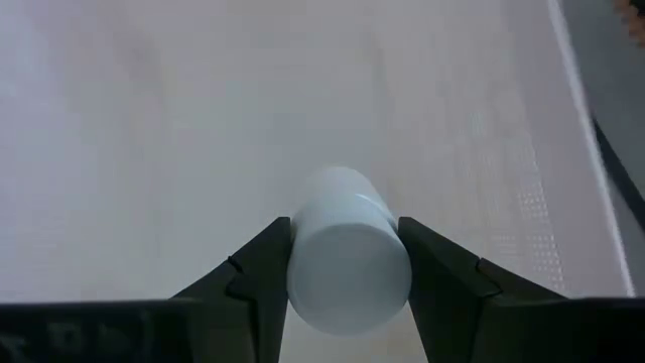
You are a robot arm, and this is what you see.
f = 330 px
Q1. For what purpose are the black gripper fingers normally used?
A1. They are normally used to grasp and hold objects.

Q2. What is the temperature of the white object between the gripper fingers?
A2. The temperature of the white object cannot be determined from the photo.

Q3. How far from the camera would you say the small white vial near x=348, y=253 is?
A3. 9.0 cm.

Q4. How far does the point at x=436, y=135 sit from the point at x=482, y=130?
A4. 3.9 cm.

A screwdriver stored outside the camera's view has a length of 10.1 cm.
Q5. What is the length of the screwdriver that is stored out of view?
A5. The screwdriver has a stated length of 10.1 cm.

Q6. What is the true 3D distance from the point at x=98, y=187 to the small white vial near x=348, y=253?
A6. 29.9 cm.

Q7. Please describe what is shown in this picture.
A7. The picture shows a white cylindrical object with a rounded end held between two black gripper fingers above a pale, blurry surface.

